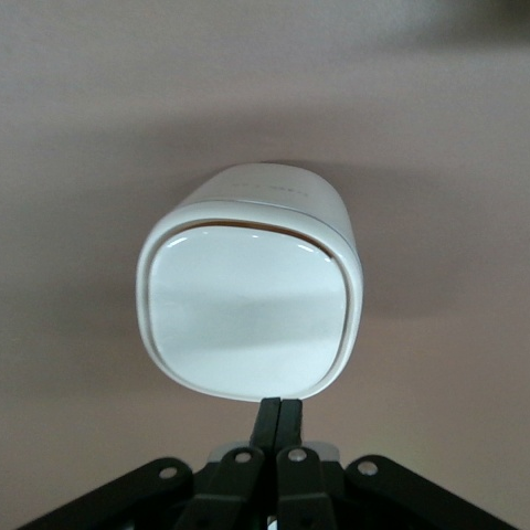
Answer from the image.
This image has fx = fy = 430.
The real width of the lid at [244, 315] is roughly 0.117 m.
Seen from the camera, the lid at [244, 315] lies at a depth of 0.249 m.
